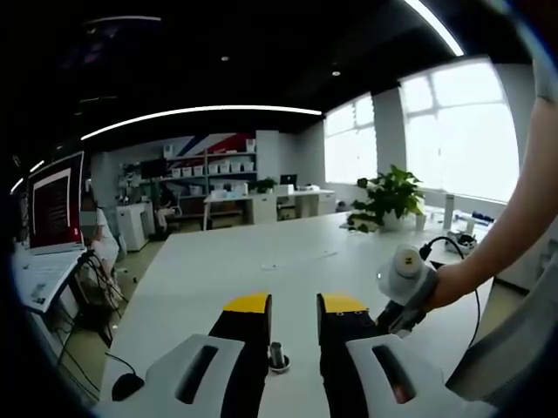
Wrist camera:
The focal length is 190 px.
Where along the depth axis is the stud at pixel 278,355, counting from the camera? Give it in metres.
The stud at pixel 278,355 has a depth from the camera of 0.21 m.

Find the real distance, not the image one, between the spot at 368,89 and the stud at pixel 278,355. Give it in metres.
The estimated distance from the stud at pixel 278,355 to the spot at 368,89 is 4.08 m.

camera to the spot at 201,169 distance pls
Give it in metres.
The spot at 201,169 has a depth from the camera of 5.13 m.

What's nearer the camera in this picture, the spot at 152,285 or the spot at 292,201?
In the comparison between the spot at 152,285 and the spot at 292,201, the closer to the camera is the spot at 152,285.

Pick the farther one: the spot at 198,106 or the spot at 401,273.
Seen from the camera, of the spot at 198,106 and the spot at 401,273 the further one is the spot at 198,106.

Report the depth value at the spot at 368,89. Give it in metres.
The spot at 368,89 lies at roughly 2.86 m from the camera.

Taking 9 m as the threshold, is the spot at 296,135 beyond it from the camera?
No

